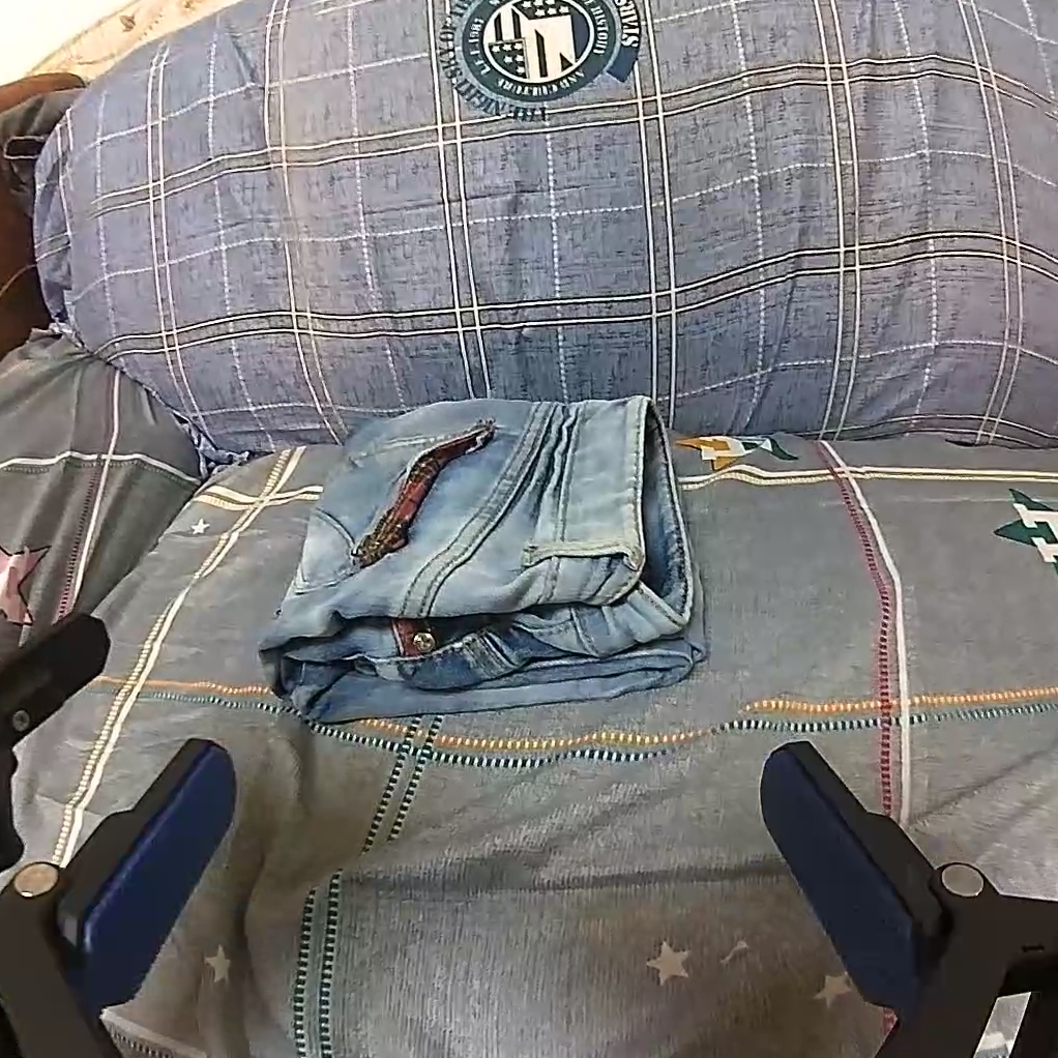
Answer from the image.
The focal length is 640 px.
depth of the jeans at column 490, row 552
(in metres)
0.295
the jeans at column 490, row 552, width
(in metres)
0.212
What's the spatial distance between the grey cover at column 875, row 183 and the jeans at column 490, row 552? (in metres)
0.409
